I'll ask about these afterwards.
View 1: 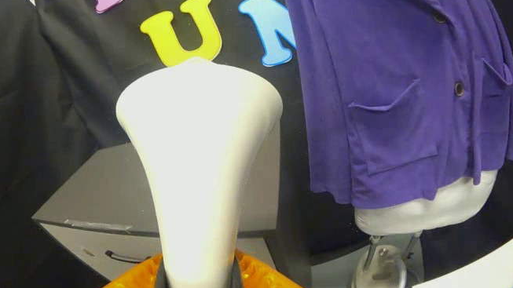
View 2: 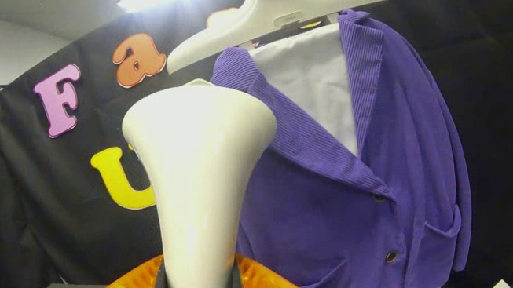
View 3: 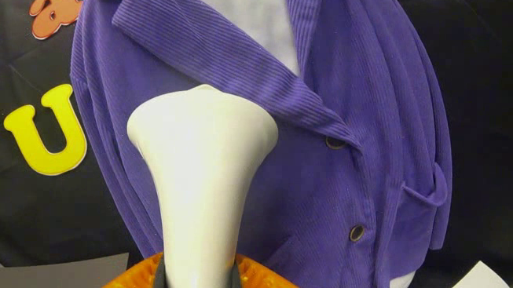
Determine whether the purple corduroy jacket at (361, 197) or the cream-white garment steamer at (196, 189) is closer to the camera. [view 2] Looks like the cream-white garment steamer.
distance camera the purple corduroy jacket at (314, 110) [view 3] 192 millimeters from the camera.
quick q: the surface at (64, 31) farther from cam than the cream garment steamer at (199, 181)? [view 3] Yes
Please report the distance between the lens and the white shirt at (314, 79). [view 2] The camera is 320 millimeters from the white shirt at (314, 79).
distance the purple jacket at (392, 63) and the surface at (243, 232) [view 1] About 330 millimeters.
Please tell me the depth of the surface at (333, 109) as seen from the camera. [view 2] Approximately 316 millimeters.
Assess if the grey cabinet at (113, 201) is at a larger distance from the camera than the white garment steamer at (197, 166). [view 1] Yes
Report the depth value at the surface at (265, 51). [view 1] I'd estimate 866 millimeters.
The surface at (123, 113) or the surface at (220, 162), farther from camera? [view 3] Probably the surface at (123, 113).
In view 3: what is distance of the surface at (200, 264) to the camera 105 millimeters.
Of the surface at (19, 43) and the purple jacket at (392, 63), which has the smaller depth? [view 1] That's the purple jacket at (392, 63).
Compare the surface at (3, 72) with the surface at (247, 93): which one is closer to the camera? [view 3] That's the surface at (247, 93).
